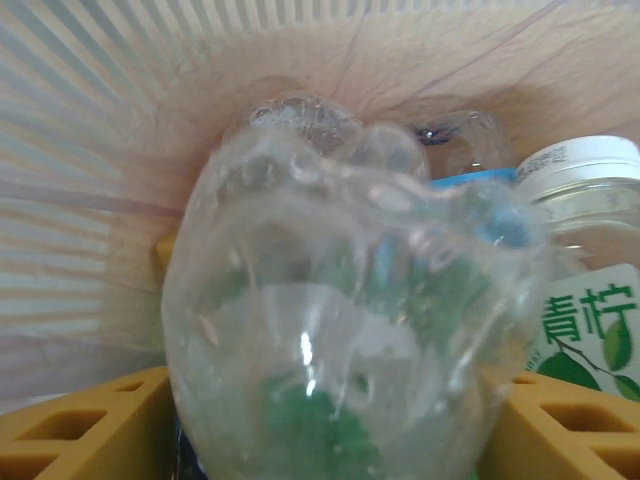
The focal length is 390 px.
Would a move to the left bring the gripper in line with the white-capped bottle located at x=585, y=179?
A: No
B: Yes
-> A
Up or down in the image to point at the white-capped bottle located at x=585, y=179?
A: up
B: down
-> A
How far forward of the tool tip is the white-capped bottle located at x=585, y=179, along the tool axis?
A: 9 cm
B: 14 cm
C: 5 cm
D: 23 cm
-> C
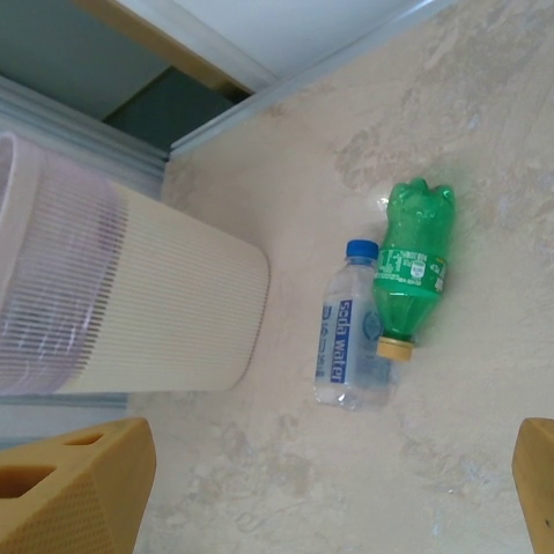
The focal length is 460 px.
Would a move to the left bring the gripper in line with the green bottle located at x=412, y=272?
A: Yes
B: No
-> B
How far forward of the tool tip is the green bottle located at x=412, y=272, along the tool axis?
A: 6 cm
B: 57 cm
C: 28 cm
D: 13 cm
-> C
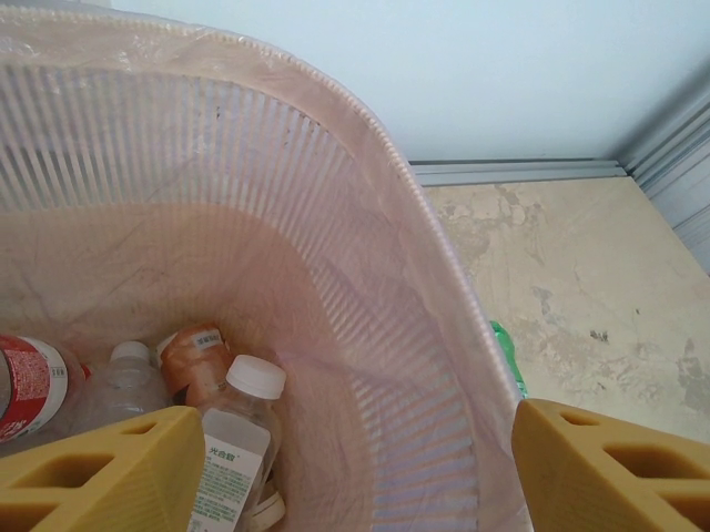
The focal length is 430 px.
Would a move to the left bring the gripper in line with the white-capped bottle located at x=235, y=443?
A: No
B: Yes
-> B
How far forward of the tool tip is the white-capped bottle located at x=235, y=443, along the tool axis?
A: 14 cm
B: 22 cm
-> A
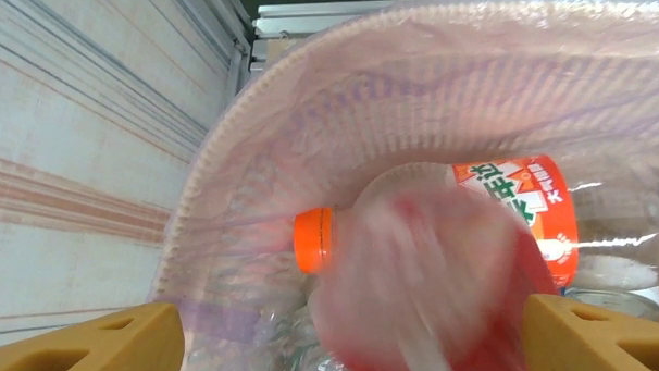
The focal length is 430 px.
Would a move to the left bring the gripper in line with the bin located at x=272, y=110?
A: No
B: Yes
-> B
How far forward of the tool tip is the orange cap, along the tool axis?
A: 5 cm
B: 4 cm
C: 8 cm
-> C
